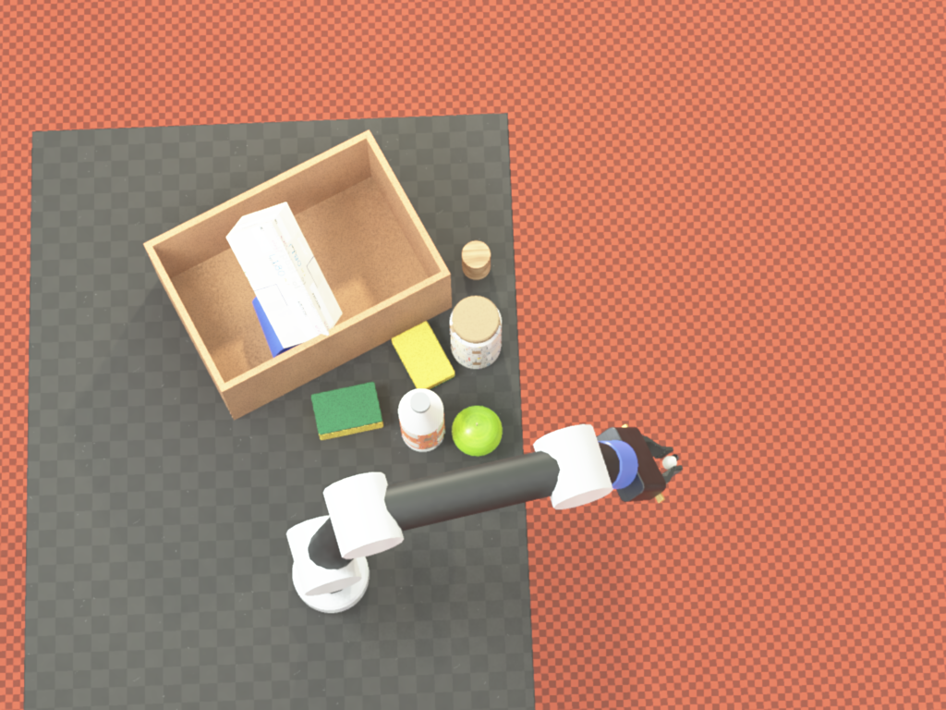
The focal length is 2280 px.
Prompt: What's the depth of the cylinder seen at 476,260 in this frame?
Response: 3.50 meters

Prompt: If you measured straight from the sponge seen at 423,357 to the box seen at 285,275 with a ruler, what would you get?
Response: 0.29 meters

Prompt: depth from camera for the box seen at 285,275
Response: 3.32 meters

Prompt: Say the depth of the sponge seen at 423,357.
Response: 3.50 meters

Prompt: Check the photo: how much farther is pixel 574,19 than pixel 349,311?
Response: 1.07 meters

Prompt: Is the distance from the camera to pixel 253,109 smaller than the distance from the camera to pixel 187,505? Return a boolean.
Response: false

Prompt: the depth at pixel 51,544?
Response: 3.45 meters

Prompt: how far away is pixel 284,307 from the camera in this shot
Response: 3.35 meters

